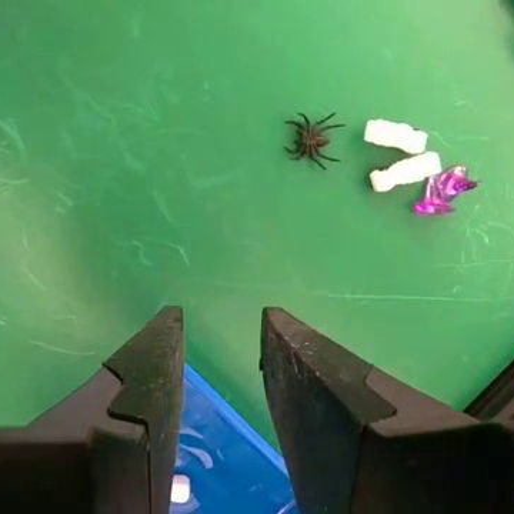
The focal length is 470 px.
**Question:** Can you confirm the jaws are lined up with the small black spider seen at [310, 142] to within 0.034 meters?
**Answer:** no

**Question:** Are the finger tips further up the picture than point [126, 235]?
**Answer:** no

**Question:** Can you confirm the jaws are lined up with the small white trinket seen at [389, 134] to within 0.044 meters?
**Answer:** no

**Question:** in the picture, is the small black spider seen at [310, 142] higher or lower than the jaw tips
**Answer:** higher

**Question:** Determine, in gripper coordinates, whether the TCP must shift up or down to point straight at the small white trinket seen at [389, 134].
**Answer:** up

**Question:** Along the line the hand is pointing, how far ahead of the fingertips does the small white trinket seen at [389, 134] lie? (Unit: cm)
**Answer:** 15.7 centimeters

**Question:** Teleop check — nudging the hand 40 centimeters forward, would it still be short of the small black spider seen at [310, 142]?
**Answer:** no

